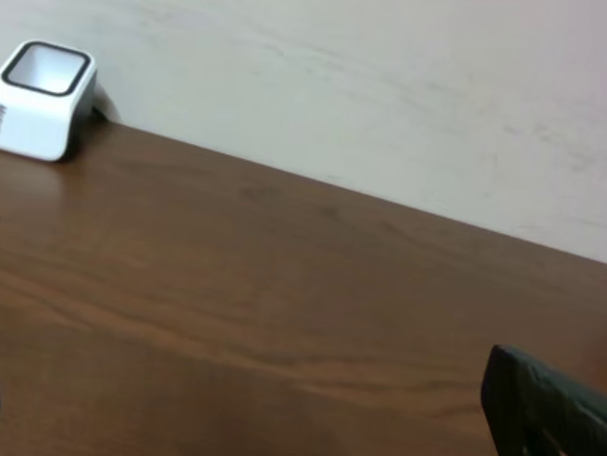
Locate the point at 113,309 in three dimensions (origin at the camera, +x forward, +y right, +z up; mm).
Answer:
(322, -133, -57)

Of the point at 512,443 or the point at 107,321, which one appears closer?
the point at 512,443

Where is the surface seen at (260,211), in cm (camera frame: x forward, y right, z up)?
(51.2, -4.7, 1.8)

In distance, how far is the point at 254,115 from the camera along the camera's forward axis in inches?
23.28

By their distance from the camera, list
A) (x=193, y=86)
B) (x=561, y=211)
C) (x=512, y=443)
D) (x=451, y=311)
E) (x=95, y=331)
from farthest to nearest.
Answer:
(x=561, y=211), (x=193, y=86), (x=451, y=311), (x=95, y=331), (x=512, y=443)

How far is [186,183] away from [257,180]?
96 millimetres

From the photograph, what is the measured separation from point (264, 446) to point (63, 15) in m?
0.51

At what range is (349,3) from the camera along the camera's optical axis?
1.765 ft

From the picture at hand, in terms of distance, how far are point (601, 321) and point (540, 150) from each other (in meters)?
0.21

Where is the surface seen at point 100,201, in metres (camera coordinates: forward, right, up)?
(0.427, -0.190, 0.025)

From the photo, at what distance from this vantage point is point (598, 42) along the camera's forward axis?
0.58m

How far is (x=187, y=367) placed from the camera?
0.30 metres

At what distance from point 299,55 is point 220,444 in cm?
43.7

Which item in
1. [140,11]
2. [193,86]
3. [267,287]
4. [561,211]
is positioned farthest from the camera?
[561,211]

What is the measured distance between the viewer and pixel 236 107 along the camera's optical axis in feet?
1.92

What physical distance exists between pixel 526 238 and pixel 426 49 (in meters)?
0.30

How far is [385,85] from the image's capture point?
1.914ft

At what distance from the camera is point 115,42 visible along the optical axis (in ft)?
1.76

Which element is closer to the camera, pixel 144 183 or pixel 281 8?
pixel 144 183

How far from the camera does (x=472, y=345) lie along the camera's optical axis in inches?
17.23

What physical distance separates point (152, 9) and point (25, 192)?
0.860 ft

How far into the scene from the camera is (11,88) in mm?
418

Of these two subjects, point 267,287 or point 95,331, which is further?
point 267,287
